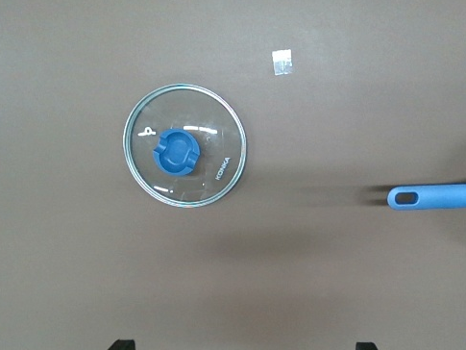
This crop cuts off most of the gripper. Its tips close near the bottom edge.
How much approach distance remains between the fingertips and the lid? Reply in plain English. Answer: The lid is 327 millimeters ahead.
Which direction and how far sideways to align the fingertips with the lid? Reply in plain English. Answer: About 102 millimeters left, I think.
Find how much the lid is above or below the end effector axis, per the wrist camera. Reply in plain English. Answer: Jog 125 millimeters up.
